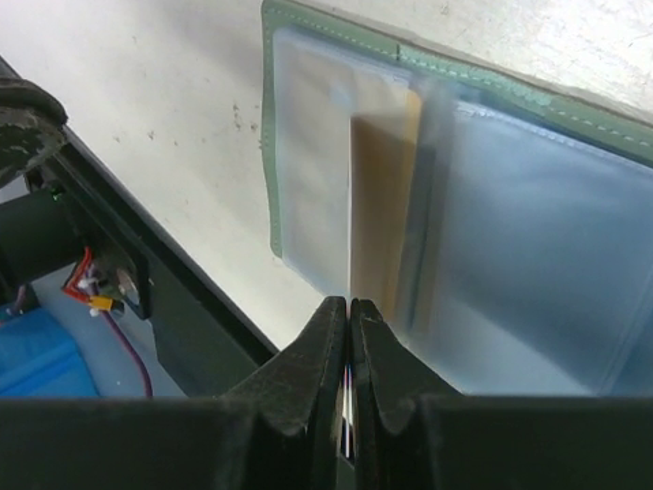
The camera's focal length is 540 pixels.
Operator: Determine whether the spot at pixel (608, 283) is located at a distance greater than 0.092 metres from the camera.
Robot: Yes.
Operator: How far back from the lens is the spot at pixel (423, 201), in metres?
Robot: Around 0.159 metres.
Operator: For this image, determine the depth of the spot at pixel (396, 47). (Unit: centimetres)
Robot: Around 14.4 centimetres.
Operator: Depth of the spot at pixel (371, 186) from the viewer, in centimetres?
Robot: Around 16.9 centimetres.
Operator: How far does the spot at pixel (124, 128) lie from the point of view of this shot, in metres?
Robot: Around 0.311 metres.
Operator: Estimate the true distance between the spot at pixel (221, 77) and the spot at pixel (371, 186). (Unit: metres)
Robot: Around 0.087 metres.
